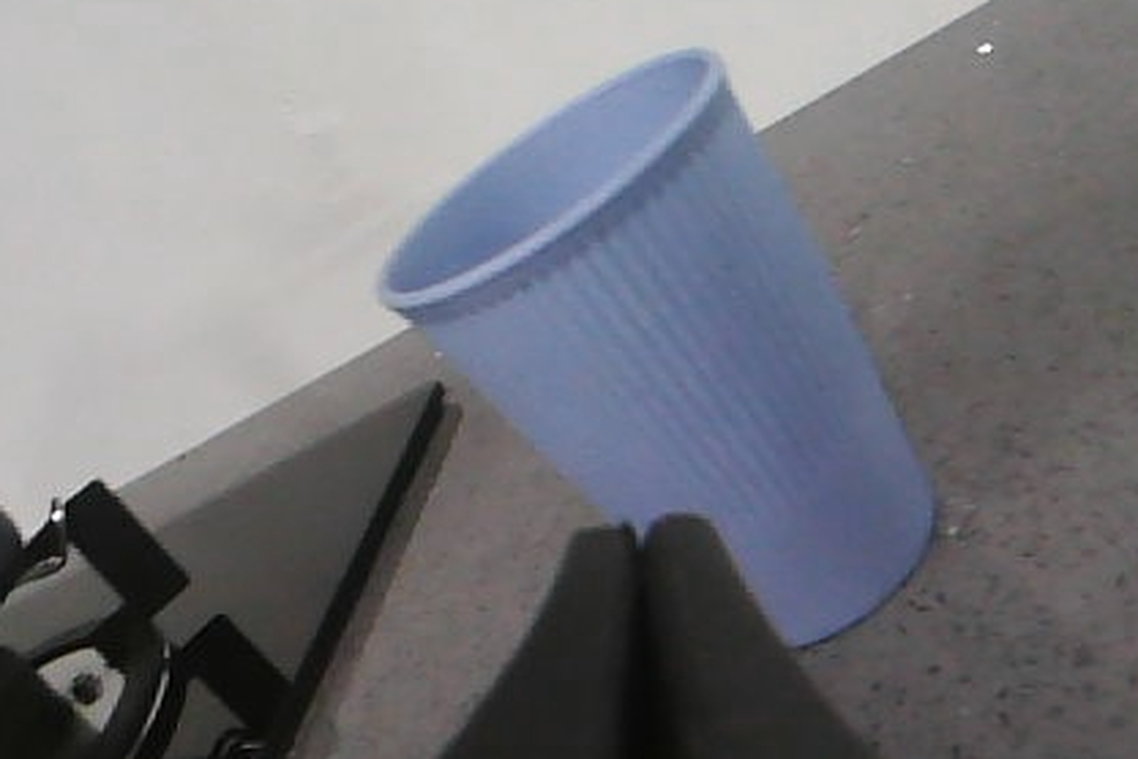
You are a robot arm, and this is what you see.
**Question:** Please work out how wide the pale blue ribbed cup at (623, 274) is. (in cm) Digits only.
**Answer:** 6.4

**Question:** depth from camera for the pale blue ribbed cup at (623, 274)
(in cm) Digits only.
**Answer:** 22.9

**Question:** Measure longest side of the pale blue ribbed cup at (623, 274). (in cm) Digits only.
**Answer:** 12.4

